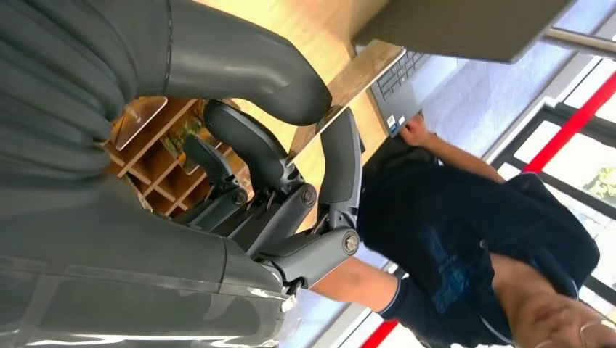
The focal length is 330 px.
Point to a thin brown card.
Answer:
(356, 81)

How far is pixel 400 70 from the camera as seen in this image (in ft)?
2.35
